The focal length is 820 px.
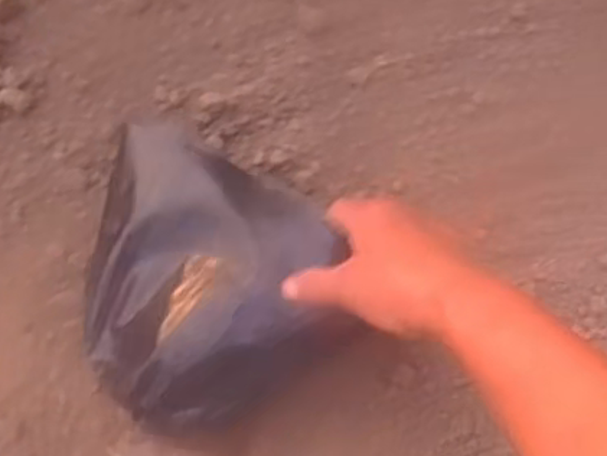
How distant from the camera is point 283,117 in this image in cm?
55.3

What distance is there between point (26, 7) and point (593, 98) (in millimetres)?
378

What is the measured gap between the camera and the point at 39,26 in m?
0.534

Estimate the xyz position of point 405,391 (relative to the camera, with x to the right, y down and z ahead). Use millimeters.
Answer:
(68, 109, 540)

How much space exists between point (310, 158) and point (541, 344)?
259 millimetres

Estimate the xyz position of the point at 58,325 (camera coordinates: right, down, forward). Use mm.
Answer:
(-170, 68, 561)

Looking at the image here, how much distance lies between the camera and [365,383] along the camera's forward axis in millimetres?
540

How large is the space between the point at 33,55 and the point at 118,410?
235 mm

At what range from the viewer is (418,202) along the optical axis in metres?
0.577

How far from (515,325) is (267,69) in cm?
26.9

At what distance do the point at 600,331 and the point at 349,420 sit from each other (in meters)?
0.184

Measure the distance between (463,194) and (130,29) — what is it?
0.819 feet

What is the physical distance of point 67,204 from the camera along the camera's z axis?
21.72 inches

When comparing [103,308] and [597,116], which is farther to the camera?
[597,116]

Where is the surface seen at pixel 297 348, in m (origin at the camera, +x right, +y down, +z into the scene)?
(-0.004, 0.079, 0.533)

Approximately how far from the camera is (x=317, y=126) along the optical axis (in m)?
0.558

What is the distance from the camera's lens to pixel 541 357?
33.5 centimetres

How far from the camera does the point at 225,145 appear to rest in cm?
54.7

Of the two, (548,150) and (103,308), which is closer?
(103,308)

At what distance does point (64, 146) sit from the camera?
1.796 ft
